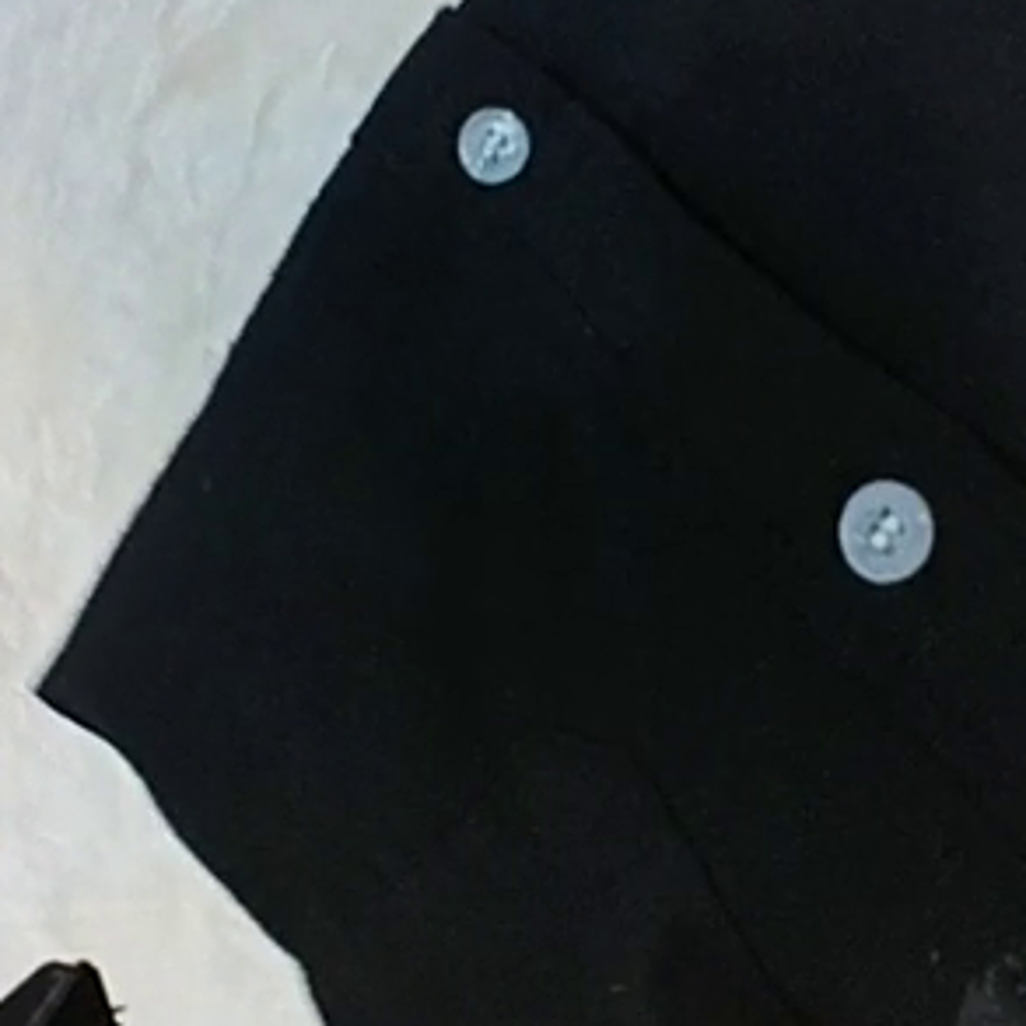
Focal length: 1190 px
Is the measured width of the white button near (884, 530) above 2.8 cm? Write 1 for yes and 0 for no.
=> 0
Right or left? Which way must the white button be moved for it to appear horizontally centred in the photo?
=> left
